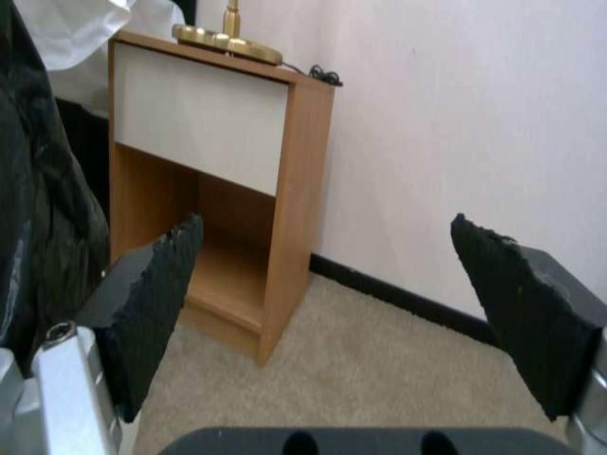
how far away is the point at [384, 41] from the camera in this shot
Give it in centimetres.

Approximately 81.1 cm.

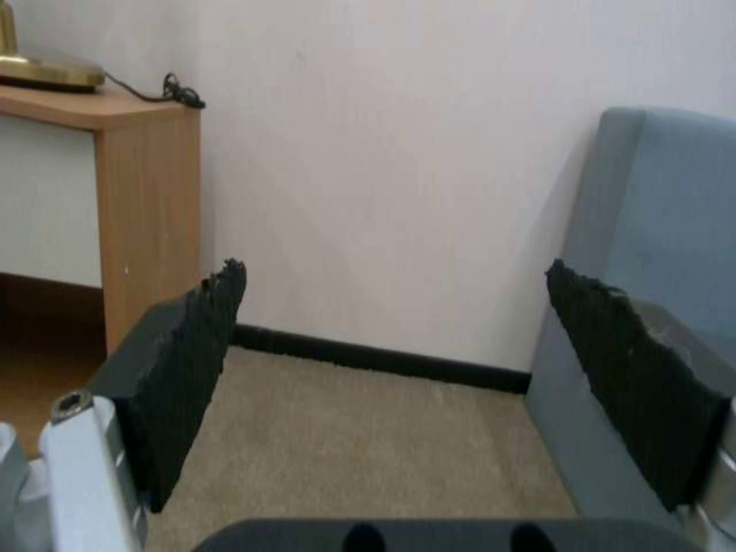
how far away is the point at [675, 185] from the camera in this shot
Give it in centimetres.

Approximately 63.0 cm.

